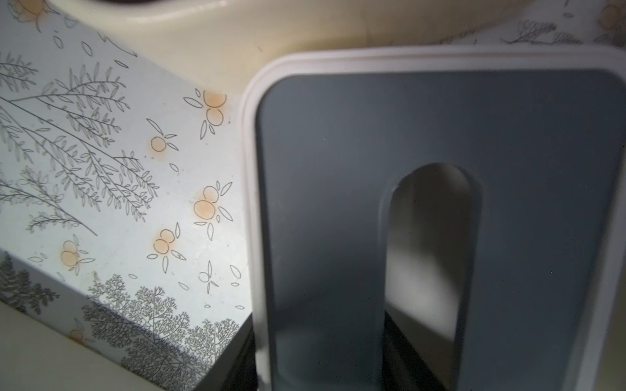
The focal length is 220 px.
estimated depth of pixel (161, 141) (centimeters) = 12.7
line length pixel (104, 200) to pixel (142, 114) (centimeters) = 5.6
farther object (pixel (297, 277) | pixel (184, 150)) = pixel (184, 150)
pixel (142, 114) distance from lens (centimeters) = 12.4
